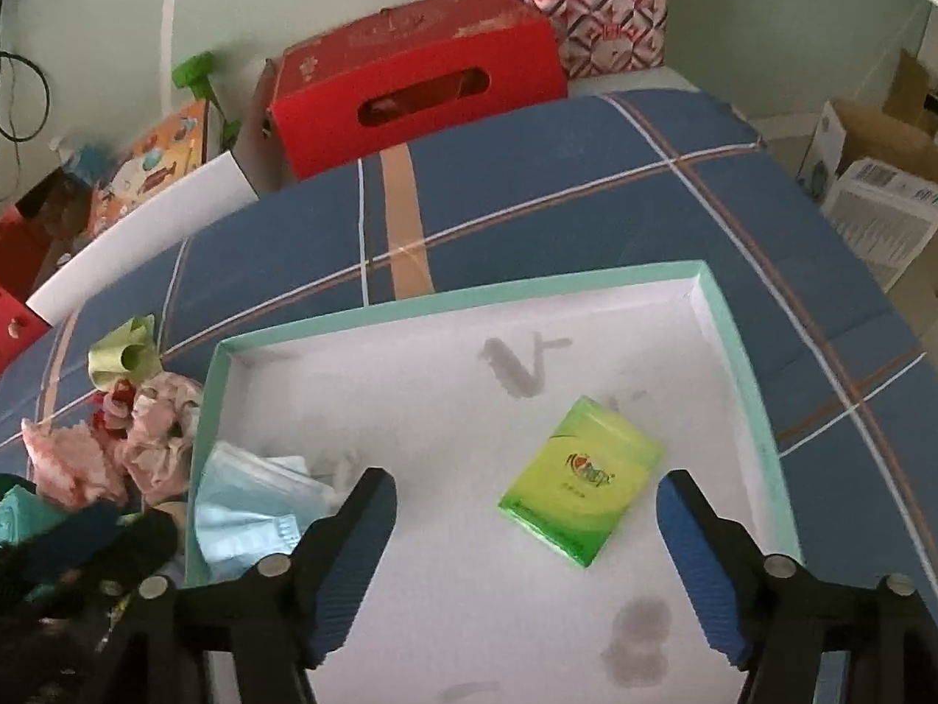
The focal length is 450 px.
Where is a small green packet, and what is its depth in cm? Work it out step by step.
Pixel: (573, 495)
Endpoints: (541, 538), (623, 418)
Size in pixels = √((623 - 541)² + (538 - 418)²) = 145 px
True size ≈ 6.2 cm
Depth = focal length · true size / size in pixels = 450 · 6.2 / 145 = 19.2 cm
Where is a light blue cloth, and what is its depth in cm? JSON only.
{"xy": [254, 504], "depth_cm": 18.9}
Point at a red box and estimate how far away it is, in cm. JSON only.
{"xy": [405, 72], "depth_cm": 40.8}
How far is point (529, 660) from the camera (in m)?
0.169
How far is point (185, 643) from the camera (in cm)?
5.2
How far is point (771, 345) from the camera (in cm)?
22.6
